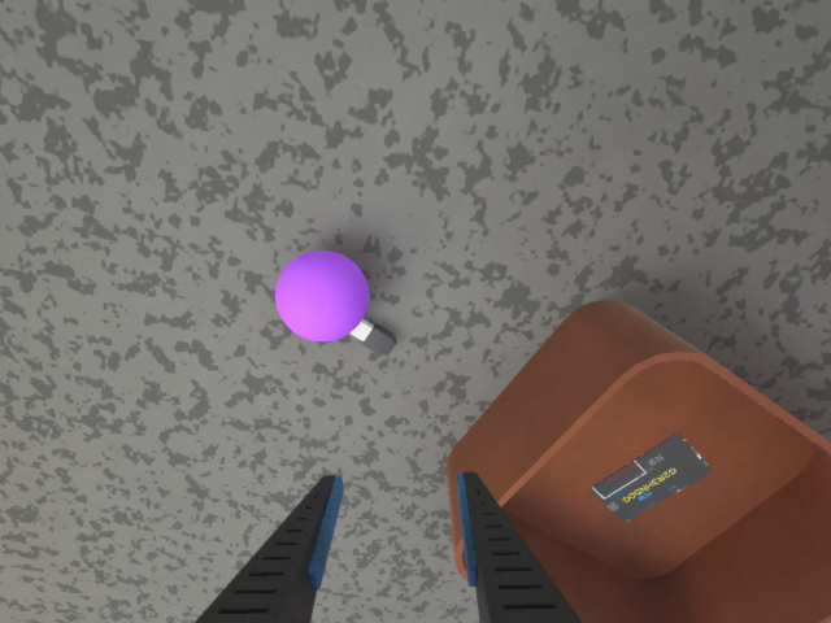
Question: What is the distance between the camera and the ball?
(A) 10.2 cm (B) 20.8 cm
Answer: B

Question: What is the distance between the camera and the card?
(A) 68.6 cm (B) 31.4 cm (C) 14.4 cm
Answer: B

Question: What is the distance between the camera and the plug?
(A) 47.3 cm (B) 14.9 cm (C) 84.4 cm (D) 26.5 cm
Answer: D

Question: What is the distance between the camera and the bin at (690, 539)?
(A) 17.1 cm (B) 34.0 cm
Answer: B

Question: What is the distance between the camera and the point at (13, 94)?
(A) 22.3 cm (B) 5.1 cm (C) 8.4 cm (D) 13.7 cm
Answer: A

Question: What is the distance between the camera and the point at (756, 278)?
(A) 25.6 cm (B) 13.4 cm
Answer: A

